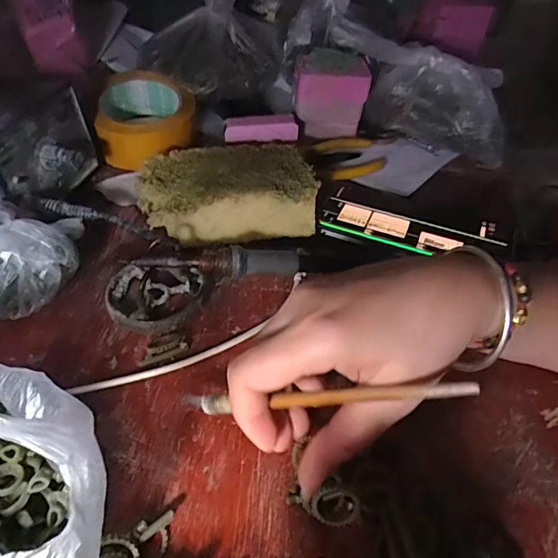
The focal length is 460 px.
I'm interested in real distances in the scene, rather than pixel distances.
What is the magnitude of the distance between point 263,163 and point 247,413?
0.755 feet

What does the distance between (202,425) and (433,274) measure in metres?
0.154

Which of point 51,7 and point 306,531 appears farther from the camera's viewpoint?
point 51,7

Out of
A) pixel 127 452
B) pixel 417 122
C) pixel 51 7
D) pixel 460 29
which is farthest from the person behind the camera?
pixel 460 29

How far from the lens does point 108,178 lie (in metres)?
0.439

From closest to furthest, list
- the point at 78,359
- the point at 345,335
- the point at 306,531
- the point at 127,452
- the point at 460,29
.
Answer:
1. the point at 345,335
2. the point at 306,531
3. the point at 127,452
4. the point at 78,359
5. the point at 460,29

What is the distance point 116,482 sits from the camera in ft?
0.813

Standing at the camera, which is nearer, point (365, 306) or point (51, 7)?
point (365, 306)

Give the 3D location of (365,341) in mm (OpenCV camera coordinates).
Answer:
(38, 27, 201)

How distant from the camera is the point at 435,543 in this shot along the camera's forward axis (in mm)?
217

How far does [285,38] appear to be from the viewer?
516mm

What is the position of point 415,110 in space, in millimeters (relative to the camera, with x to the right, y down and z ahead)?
(141, -174, 475)

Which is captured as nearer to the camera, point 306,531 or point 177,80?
point 306,531

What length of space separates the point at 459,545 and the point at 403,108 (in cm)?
40.1

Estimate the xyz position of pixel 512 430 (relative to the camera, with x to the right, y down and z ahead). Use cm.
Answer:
(14.1, 9.1, 28.1)

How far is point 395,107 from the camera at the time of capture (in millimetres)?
483

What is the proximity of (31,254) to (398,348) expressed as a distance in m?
0.244

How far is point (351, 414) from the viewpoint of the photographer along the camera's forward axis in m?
0.215

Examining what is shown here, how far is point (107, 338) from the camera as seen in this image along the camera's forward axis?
1.019 feet

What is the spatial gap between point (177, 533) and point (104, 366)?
113 mm

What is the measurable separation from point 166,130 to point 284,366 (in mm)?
321

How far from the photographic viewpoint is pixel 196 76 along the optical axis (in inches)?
17.97

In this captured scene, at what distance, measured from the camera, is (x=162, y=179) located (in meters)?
0.374
